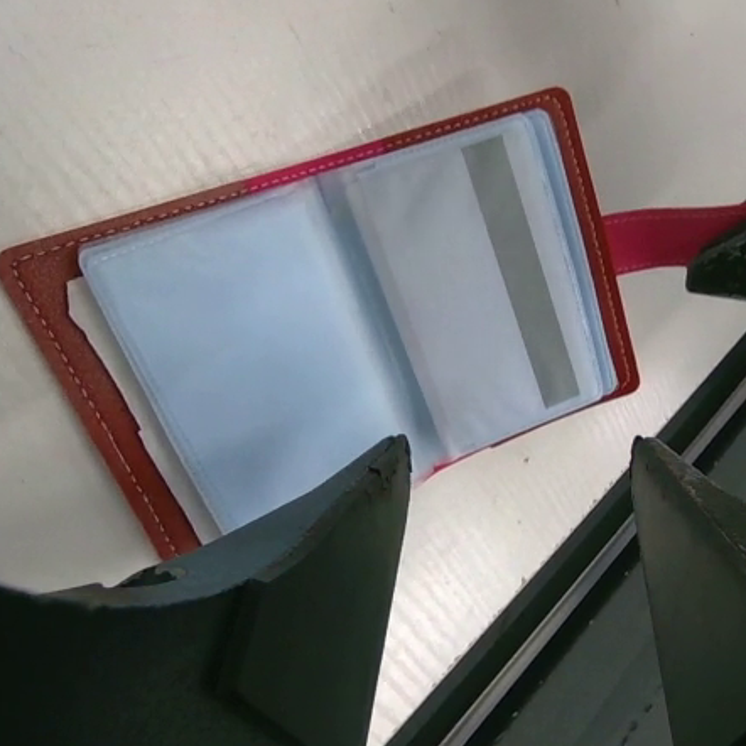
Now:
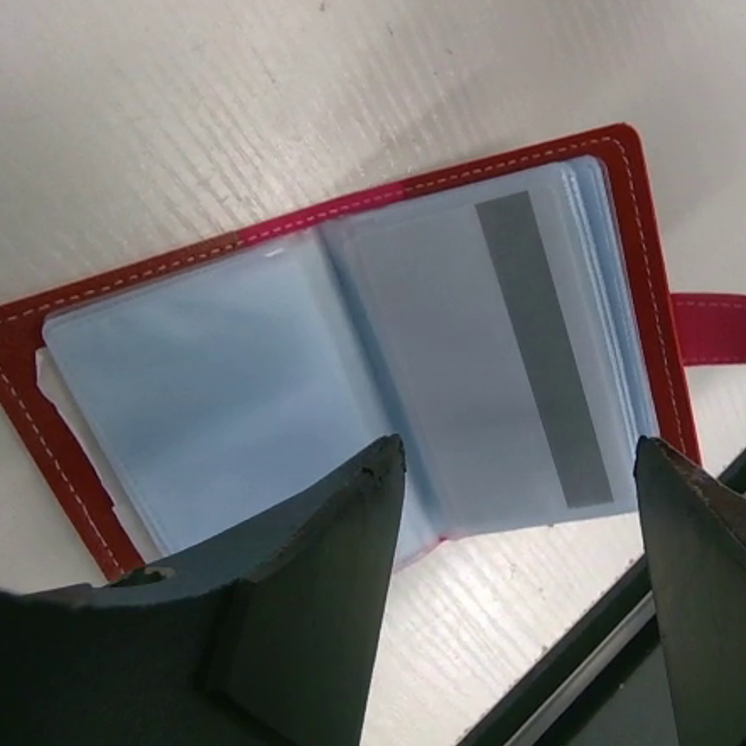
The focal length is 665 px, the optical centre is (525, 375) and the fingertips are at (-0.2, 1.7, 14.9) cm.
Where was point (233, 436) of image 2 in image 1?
[253, 361]
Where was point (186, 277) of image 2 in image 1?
[206, 218]
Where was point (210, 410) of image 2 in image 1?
[232, 338]
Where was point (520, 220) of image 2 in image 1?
[496, 160]
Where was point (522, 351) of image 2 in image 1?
[501, 269]
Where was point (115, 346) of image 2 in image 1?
[147, 277]
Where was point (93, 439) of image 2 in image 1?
[127, 366]
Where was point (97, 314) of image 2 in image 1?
[129, 249]
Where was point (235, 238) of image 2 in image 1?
[249, 184]
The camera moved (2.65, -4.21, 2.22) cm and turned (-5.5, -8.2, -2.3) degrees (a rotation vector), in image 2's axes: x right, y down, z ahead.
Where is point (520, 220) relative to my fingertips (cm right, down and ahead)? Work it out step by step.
In image 1: (496, 160)
Lens distortion: small
Corrected for the turn = (496, 160) rotated by (5.5, 8.2, 2.3) degrees = (603, 87)
Parallax in y = 87 - 220 = -133 px
Pixels from centre = 87 - 375 = -288 px
Depth = (focal length * move down - pixels from centre * move ahead) / parallax = (665 * (-4.21) - (-288) * 2.22) / (-133) = (-2799.65 - (-639.36)) / (-133) = -2160.29 / (-133) = 16.2 cm
Right of the camera = (x - centre x) * depth / focal length = (520 - 525) * 16.2 / 665 = -0.1 cm
Down from the camera = (y - centre y) * depth / focal length = (220 - 375) * 16.2 / 665 = -3.8 cm
Offset = (right, down, depth) - fingertips = (-0.1, -3.8, 16.2) - (-0.2, 1.7, 14.9) = (0.1, -5.5, 1.3) cm
Between the fingers? no
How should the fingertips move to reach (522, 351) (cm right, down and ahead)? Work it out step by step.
In image 1: (501, 269)
Lens distortion: small
Corrected for the turn = (501, 269) rotated by (5.5, 8.2, 2.3) degrees = (603, 202)
Parallax in y = 202 - 351 = -149 px
Pixels from centre = 202 - 375 = -173 px
Depth = (focal length * move down - pixels from centre * move ahead) / parallax = (665 * (-4.21) - (-173) * 2.22) / (-149) = (-2799.65 - (-384.06)) / (-149) = -2415.59 / (-149) = 16.2 cm
Right of the camera = (x - centre x) * depth / focal length = (522 - 525) * 16.2 / 665 = -0.1 cm
Down from the camera = (y - centre y) * depth / focal length = (351 - 375) * 16.2 / 665 = -0.6 cm
Offset = (right, down, depth) - fingertips = (-0.1, -0.6, 16.2) - (-0.2, 1.7, 14.9) = (0.1, -2.3, 1.3) cm
Between the fingers? no
